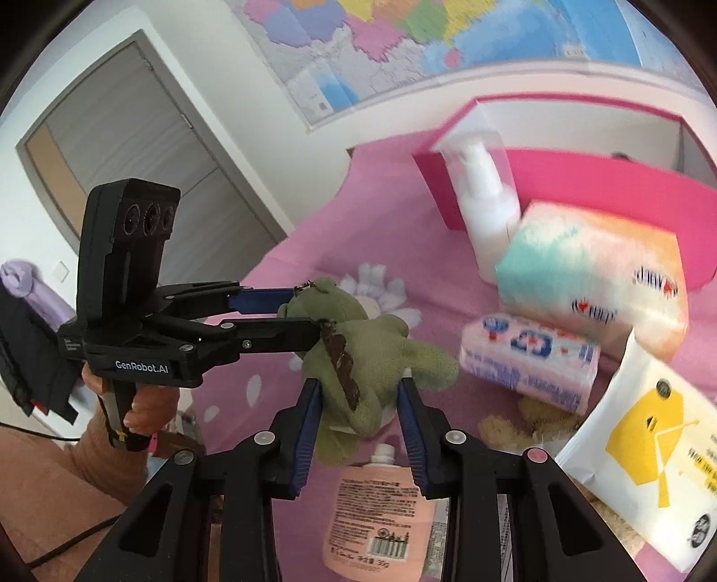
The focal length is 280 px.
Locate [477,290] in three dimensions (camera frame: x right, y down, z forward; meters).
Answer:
(0.092, -0.020, 0.204)

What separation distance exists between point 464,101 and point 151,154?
134.0cm

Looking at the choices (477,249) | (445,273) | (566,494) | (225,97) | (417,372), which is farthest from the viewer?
(225,97)

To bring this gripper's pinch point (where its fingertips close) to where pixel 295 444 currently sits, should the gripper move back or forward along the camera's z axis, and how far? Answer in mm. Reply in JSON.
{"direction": "back", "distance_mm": 56}

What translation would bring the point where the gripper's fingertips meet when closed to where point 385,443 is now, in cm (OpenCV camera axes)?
(1.4, 4.1, 2.5)

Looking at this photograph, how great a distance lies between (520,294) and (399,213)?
242 millimetres

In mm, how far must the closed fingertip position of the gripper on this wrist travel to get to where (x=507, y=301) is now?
105

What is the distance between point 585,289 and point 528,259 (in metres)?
0.039

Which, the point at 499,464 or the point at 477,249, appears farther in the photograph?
the point at 477,249

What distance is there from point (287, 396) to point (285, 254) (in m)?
0.270

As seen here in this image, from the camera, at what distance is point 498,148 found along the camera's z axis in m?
0.130

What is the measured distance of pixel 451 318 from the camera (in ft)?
0.660

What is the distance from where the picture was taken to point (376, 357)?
0.115 meters

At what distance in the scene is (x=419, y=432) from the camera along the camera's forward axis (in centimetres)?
7.9

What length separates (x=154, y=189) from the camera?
0.125 metres

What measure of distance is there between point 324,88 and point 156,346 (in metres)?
0.642

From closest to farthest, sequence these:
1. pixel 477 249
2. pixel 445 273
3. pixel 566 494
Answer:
pixel 566 494
pixel 477 249
pixel 445 273

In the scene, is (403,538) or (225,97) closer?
(403,538)

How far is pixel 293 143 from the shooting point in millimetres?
752

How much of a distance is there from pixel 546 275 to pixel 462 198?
77 mm

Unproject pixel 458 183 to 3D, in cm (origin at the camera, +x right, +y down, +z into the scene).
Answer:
(6.4, -8.7, 15.9)

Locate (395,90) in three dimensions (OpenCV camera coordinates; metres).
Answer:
(0.062, -0.401, 0.368)

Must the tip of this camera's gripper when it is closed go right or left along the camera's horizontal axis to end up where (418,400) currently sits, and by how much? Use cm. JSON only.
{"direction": "right", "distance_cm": 2.0}

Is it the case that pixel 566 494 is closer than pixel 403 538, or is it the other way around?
pixel 566 494

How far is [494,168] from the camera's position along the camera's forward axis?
0.143 metres

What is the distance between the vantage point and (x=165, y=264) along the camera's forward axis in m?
1.077

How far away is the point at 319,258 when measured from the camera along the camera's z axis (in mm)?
366
